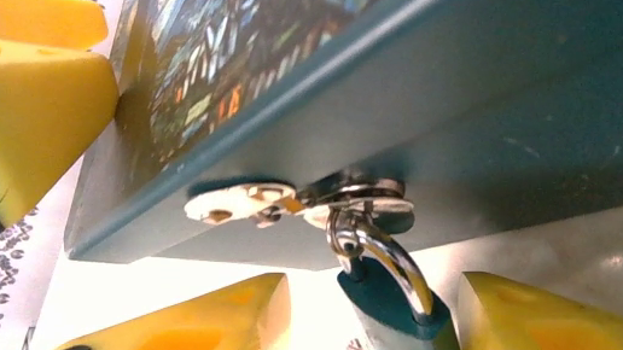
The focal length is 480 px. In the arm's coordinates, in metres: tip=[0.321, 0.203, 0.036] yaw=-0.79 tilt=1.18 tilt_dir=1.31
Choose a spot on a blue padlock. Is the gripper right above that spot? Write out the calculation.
Blue padlock: pixel (403, 339)
Where the gripper would land: (376, 296)
Gap right in the image ≈ 0.011 m
Gap up in the image ≈ -0.008 m
Image right, in the arm's axes = (cos(yaw), sin(yaw)) = (cos(-0.79), sin(-0.79)) = (0.704, -0.710)
Image up, in the arm's axes = (-sin(yaw), cos(yaw)) = (0.710, 0.704)
Move = gap right × image right + gap up × image up = 0.011 × (0.704, -0.710) + (-0.008) × (0.710, 0.704) = (0.002, -0.013) m
Goal = tip + move = (0.321, 0.203) + (0.002, -0.013) = (0.323, 0.190) m
Distance to move = √(0.002² + (-0.013)²) = 0.013 m
Lined up (within 0.02 m)? 0.013 < 0.02, so yes
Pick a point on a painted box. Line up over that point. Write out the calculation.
Painted box: pixel (566, 64)
Where the gripper would land: (376, 296)
Gap right in the image ≈ 0.061 m
Gap up in the image ≈ 0.012 m
Image right, in the arm's axes = (cos(yaw), sin(yaw)) = (cos(-0.79), sin(-0.79)) = (0.704, -0.710)
Image up, in the arm's axes = (-sin(yaw), cos(yaw)) = (0.710, 0.704)
Move = gap right × image right + gap up × image up = 0.061 × (0.704, -0.710) + 0.012 × (0.710, 0.704) = (0.051, -0.035) m
Goal = tip + move = (0.321, 0.203) + (0.051, -0.035) = (0.372, 0.168) m
Distance to move = √(0.051² + (-0.035)²) = 0.062 m
Lined up before moving (within 0.02 m)? 0.062 ≥ 0.02, so no
